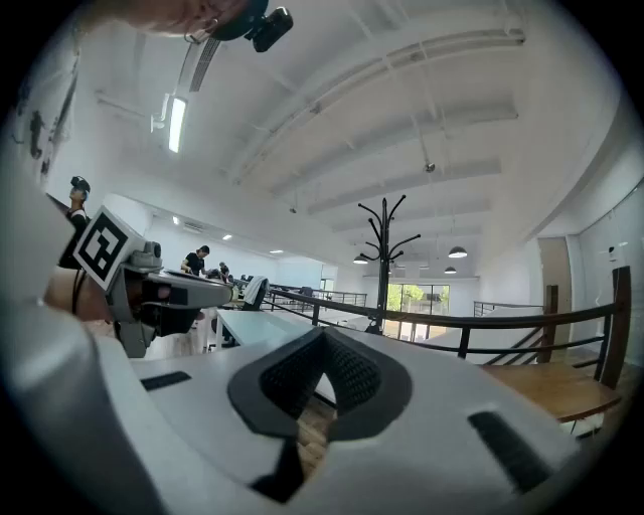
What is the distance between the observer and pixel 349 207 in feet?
14.40

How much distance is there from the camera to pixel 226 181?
3.31 meters

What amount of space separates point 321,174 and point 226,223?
8.531 feet

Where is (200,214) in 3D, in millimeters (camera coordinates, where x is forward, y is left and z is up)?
(2967, 2914, 924)

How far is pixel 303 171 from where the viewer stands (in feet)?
10.51

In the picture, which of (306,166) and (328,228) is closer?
(306,166)

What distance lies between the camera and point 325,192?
3949mm

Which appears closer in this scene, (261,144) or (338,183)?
(261,144)

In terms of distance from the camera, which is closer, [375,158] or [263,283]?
[263,283]

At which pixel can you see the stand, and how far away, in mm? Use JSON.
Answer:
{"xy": [383, 265], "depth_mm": 776}

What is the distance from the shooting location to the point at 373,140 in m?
2.18

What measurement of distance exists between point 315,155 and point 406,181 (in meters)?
2.07

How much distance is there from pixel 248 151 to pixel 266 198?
5.598 feet

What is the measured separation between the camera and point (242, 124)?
1886mm

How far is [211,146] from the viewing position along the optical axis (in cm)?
225.5

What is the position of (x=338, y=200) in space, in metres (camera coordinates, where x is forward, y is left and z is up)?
(4.194, -0.432, 1.520)

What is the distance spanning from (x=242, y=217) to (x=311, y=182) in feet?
6.66

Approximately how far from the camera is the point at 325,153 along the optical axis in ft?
8.63
